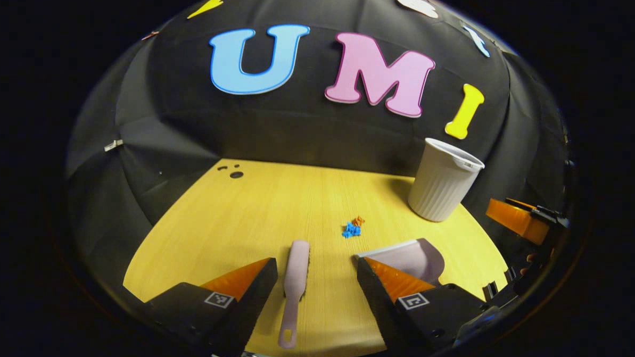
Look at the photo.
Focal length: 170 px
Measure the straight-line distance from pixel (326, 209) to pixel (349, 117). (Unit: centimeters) 34.9 centimeters
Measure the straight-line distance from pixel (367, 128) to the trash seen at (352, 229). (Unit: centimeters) 38.9 centimeters
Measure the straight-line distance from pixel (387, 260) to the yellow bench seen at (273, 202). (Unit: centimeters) 34.9 centimeters
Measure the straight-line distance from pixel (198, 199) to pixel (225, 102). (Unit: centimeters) 38.2 centimeters
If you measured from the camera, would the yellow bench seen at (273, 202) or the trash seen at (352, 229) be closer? the trash
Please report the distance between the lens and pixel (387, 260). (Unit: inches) 12.5 inches
